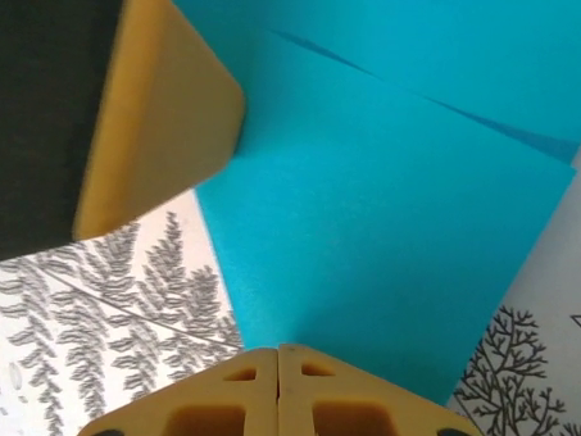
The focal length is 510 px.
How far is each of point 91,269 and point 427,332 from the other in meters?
0.086

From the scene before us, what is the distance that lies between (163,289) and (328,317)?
1.69 inches

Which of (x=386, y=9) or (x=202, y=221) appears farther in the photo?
(x=202, y=221)

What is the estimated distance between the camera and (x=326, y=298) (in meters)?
0.094

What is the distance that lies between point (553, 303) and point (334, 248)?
36 mm

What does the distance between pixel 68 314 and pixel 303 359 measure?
8.0 centimetres

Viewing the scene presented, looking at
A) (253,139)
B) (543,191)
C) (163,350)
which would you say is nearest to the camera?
(543,191)

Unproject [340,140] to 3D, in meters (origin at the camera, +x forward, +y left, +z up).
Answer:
(0.088, -0.009, 0.014)

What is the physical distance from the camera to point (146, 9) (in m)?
0.062

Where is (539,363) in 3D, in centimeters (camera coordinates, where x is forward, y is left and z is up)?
(8.0, -3.8, -2.2)

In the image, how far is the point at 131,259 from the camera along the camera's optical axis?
0.121 m

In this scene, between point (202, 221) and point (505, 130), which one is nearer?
point (505, 130)

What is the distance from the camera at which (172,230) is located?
0.113 meters

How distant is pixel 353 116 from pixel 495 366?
0.047 meters

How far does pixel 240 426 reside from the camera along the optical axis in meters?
0.074

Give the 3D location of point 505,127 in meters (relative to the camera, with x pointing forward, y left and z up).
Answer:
(0.076, -0.032, 0.014)

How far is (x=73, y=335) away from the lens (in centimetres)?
13.6

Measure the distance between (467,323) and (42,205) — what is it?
0.066m

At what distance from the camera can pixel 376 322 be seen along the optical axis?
0.296 ft

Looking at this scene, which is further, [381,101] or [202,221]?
[202,221]

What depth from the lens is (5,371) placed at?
0.156m

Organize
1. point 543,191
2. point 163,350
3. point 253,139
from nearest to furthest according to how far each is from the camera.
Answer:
1. point 543,191
2. point 253,139
3. point 163,350

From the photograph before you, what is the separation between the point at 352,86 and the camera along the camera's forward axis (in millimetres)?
86
